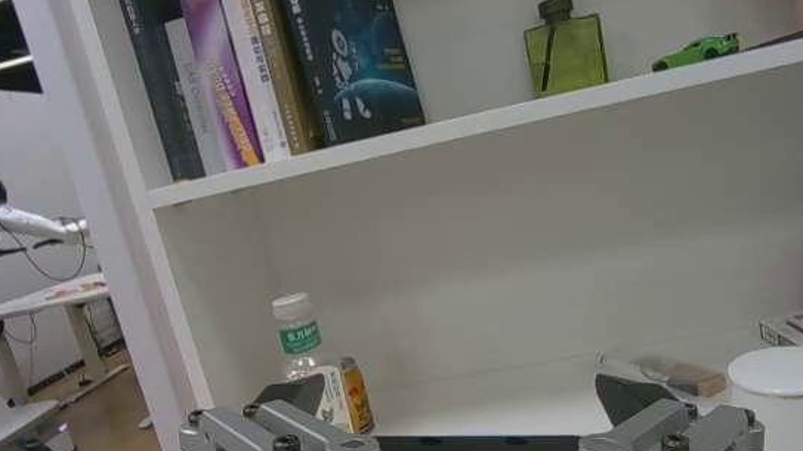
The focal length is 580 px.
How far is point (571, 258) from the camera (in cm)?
76.3
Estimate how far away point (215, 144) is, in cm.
61.4
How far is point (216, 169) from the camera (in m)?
0.620
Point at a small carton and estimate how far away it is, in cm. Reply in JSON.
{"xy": [802, 329], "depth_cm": 67.1}
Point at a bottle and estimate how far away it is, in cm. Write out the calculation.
Position in the image: (565, 48)
Opposite edges: (526, 50), (600, 37)
Apparent span = sqrt((600 - 526)^2 + (50 - 37)^2) = 75 px
True span: about 8.6 cm
Depth = focal length * true span / apparent span = 580 * 8.6 / 75 = 66.5 cm
